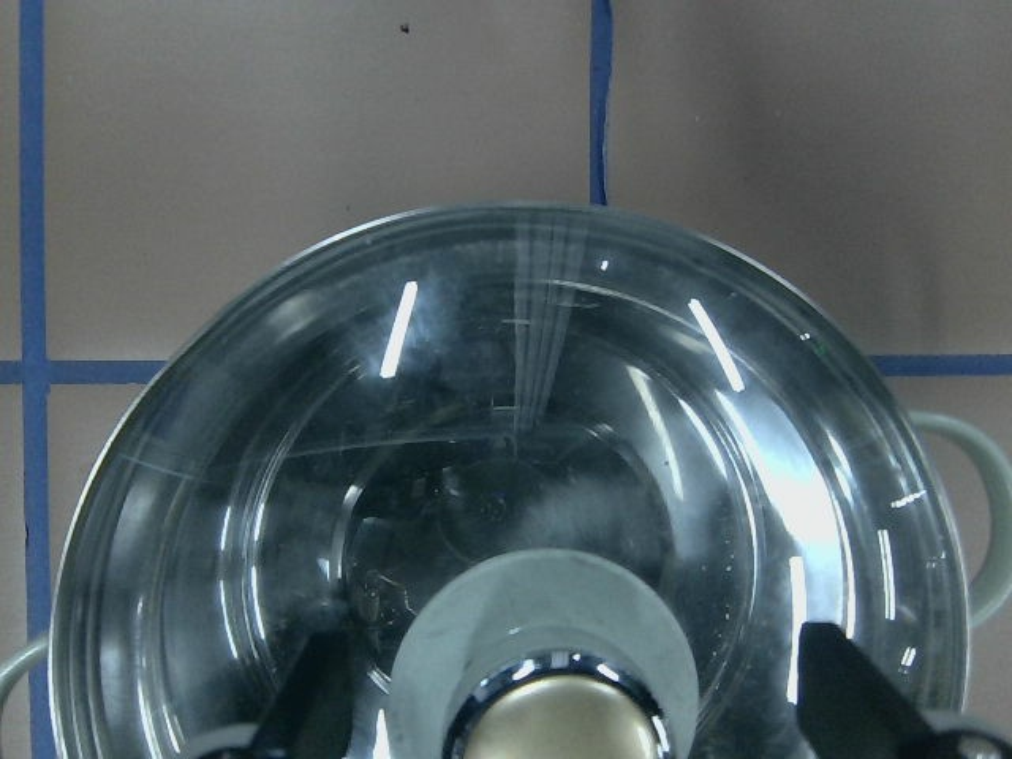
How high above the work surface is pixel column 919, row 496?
0.137m
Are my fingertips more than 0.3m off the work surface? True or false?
false
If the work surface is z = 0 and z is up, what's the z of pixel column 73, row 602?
0.139m
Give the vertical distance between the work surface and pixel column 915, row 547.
0.137m
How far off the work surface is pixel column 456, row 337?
0.114m
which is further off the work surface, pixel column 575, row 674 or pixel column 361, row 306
pixel column 575, row 674
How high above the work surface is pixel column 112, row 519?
0.136m
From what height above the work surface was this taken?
0.331m
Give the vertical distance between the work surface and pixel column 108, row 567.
0.137m
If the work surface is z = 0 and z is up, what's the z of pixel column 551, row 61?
0.000m
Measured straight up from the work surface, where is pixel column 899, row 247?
0.000m
